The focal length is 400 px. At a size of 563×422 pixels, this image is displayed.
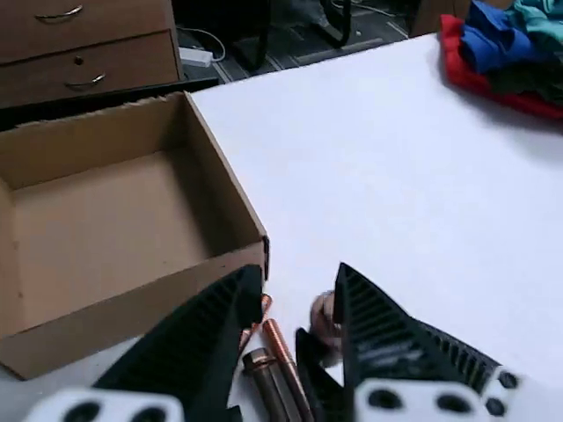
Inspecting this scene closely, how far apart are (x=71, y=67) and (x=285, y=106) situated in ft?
2.862

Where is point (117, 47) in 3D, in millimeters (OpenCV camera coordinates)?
(-430, -430, 1046)

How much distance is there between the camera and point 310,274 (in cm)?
28.5

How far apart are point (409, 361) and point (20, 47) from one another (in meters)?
1.143

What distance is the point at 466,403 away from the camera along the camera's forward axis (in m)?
0.072

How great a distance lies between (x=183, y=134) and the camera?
0.353 metres

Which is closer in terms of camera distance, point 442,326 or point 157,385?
point 157,385

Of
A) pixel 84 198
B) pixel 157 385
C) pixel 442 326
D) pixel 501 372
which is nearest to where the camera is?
pixel 157 385

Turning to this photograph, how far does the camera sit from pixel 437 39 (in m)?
0.488

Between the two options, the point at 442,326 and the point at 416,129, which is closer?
the point at 442,326

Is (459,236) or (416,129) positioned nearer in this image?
(459,236)

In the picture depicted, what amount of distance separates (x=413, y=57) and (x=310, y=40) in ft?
5.343

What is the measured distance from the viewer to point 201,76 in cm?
168.4

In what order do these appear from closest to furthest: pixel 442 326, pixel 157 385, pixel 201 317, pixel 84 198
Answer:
pixel 157 385 < pixel 201 317 < pixel 442 326 < pixel 84 198

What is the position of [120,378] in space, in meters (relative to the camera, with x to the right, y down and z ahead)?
(-0.033, 0.034, 0.082)

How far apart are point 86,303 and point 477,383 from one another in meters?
0.232

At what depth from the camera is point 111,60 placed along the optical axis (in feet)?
3.495

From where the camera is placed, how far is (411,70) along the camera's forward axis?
1.474ft

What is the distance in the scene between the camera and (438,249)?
0.302 m

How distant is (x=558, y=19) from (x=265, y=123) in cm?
28.2

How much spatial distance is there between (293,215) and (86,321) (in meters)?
0.165

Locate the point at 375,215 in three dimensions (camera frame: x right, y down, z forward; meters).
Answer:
(0.076, 0.004, 0.321)

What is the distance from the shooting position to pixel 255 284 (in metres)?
0.125
